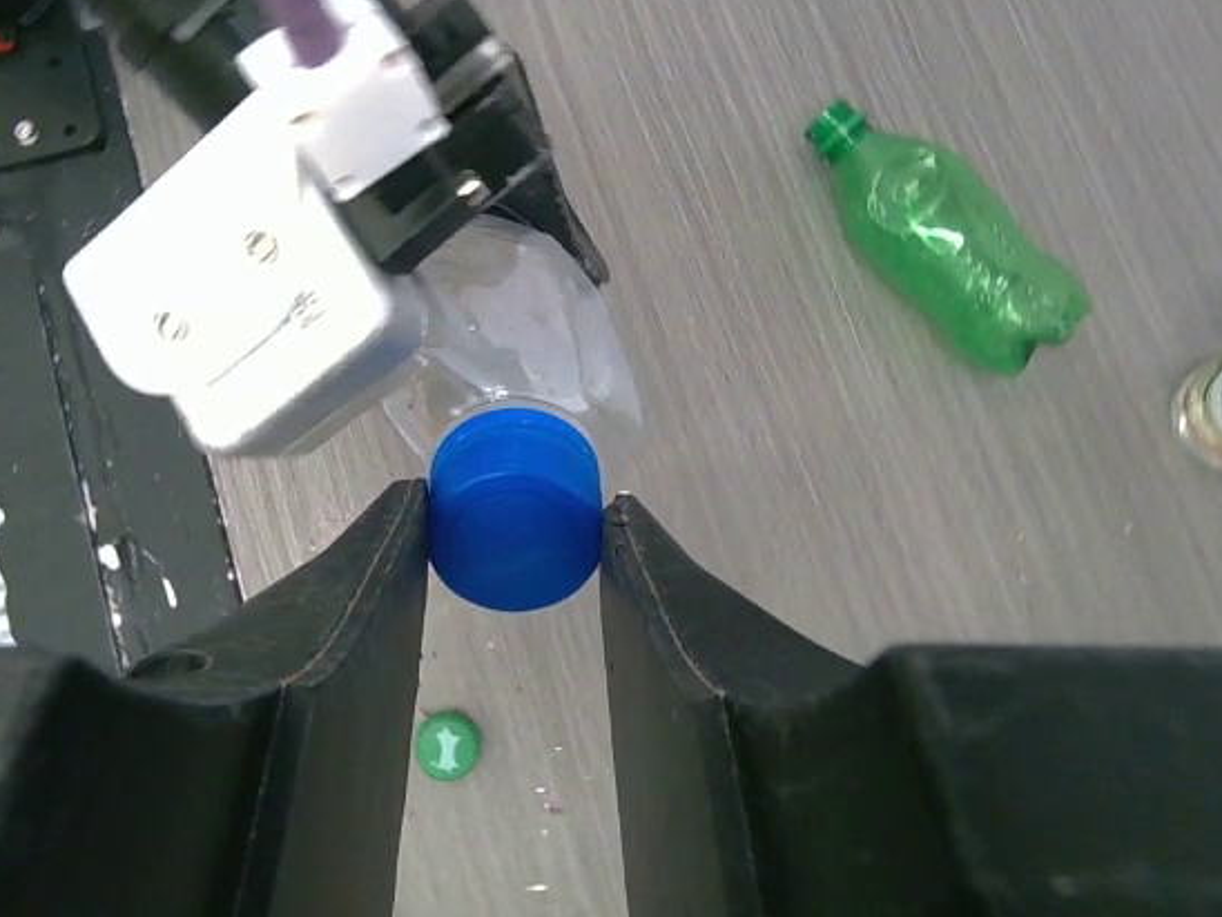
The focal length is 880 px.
If a depth image from this camera shows near things brighter, would the bottle near (x=924, y=221) appear darker than the blue cap near (x=513, y=480)?
yes
If this photo were rotated 90 degrees clockwise, would the bottle near (x=924, y=221) be below or above the blue cap near (x=513, y=480)?
below
Moving leftward in the image from the bottle near (x=924, y=221), is the gripper heading toward or away from the blue cap near (x=513, y=480)?
toward
